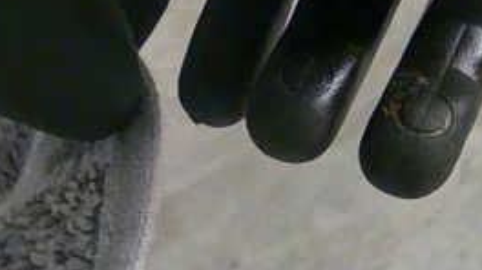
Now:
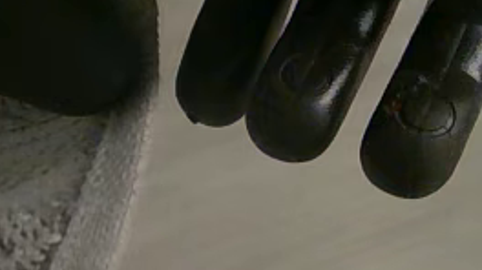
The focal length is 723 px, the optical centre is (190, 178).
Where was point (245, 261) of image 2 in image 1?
out of view
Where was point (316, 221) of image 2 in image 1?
out of view
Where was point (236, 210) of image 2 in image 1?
out of view
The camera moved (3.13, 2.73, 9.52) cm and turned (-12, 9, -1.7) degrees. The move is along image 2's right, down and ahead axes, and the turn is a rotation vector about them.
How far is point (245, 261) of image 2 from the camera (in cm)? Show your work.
Match in image 1: out of view, so can't triangulate
Estimated depth ≈ 57.6 cm
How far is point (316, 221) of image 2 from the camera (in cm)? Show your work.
Match in image 1: out of view, so can't triangulate
Estimated depth ≈ 56.4 cm
